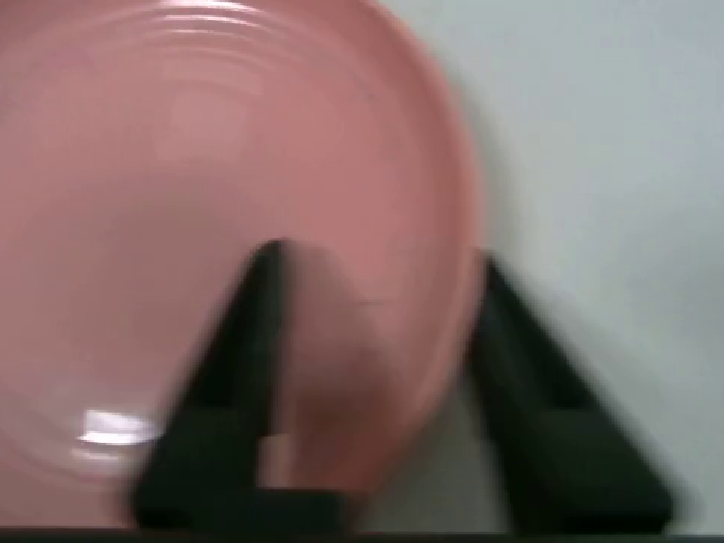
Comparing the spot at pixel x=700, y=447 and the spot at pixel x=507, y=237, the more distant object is the spot at pixel x=507, y=237.
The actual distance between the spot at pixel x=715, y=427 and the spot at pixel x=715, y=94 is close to 10.1 centimetres.
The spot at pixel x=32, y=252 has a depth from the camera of 16.7 centimetres.
